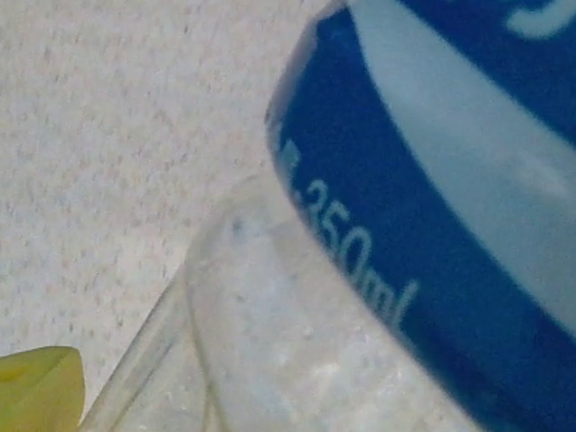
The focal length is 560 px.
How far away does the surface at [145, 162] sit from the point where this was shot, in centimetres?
37.6 cm
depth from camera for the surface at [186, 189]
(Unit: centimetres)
37.0 cm
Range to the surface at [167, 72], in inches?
15.8 in
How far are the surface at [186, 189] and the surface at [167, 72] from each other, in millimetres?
95 mm
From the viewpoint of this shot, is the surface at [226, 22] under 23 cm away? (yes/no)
No
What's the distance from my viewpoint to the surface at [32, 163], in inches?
14.6 in
